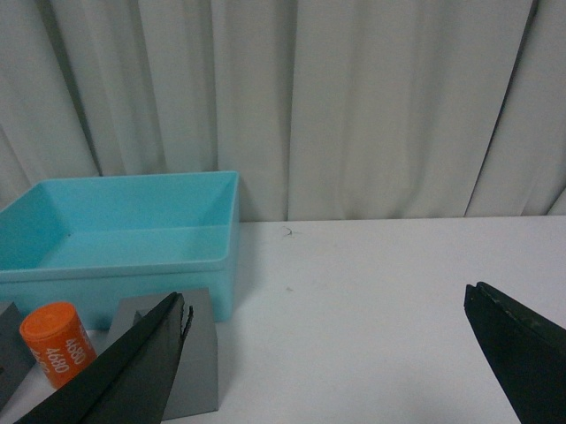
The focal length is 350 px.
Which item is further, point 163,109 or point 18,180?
point 18,180

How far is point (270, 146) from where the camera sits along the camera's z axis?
547 millimetres

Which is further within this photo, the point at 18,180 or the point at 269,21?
the point at 18,180

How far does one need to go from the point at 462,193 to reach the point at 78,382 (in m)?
0.63

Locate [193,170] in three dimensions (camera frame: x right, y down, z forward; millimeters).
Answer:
(-146, -73, 568)

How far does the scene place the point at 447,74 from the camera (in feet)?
1.59

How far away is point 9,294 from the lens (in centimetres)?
37.4

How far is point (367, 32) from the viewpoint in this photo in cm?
45.8

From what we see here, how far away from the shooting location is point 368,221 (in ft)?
2.04

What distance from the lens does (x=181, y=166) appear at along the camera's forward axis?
1.846 feet

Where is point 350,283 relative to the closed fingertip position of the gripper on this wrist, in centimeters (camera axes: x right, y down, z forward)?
(8.4, 7.0, 38.3)

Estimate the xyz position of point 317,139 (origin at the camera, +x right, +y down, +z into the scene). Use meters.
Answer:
(0.051, -0.116, 0.529)

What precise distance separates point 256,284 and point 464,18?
1.440 ft

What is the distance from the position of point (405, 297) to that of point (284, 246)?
0.20m

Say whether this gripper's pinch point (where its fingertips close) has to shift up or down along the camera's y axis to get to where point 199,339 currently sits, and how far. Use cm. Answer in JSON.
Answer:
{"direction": "down", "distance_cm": 8.6}

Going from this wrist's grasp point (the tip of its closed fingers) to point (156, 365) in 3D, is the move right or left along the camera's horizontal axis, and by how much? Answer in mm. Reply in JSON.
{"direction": "left", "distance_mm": 38}

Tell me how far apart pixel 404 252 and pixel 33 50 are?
592mm

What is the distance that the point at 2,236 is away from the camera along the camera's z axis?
45.9cm

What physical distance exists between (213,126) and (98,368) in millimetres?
499

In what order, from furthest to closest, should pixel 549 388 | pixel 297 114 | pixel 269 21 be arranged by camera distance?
pixel 297 114 → pixel 269 21 → pixel 549 388

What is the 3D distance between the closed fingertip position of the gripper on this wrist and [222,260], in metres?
0.28

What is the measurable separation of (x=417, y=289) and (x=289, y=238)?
0.21m

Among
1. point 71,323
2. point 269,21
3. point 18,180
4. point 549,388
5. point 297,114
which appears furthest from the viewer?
point 18,180

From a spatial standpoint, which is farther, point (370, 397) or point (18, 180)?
point (18, 180)

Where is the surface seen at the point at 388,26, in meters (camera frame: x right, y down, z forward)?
(0.138, -0.249, 0.459)

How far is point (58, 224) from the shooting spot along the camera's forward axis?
578 millimetres

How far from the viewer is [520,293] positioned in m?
0.47
